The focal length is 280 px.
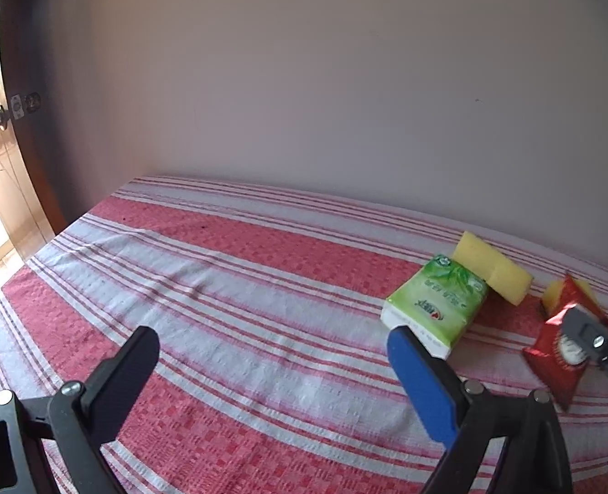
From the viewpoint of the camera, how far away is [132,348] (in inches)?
3.09

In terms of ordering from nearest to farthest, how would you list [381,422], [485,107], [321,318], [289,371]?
[381,422], [289,371], [321,318], [485,107]

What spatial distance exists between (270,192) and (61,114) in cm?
53.1

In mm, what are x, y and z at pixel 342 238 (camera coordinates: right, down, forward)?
(35, -7, 254)

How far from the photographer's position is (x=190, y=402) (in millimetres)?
132

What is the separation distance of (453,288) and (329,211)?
0.161 meters

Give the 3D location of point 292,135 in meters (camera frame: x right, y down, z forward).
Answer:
(-0.011, -0.127, 0.305)

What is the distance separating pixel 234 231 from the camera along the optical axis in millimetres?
263

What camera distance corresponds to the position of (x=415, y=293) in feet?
0.529

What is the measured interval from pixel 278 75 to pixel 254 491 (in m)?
0.346

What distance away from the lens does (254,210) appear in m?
0.293

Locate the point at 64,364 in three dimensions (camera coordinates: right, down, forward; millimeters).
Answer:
(-169, 86, 134)

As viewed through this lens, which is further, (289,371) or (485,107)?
(485,107)

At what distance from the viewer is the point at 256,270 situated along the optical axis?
0.720 ft

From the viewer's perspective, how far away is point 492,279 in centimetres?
15.6

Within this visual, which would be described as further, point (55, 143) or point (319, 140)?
point (55, 143)

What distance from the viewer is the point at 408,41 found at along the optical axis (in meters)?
0.203

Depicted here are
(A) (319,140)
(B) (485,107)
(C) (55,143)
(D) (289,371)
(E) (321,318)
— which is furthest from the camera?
(C) (55,143)

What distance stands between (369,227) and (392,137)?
9.9 cm

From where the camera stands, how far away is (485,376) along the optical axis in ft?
0.456

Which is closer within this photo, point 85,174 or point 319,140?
point 319,140

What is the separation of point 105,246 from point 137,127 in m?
0.230

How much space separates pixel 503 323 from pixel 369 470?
0.145m
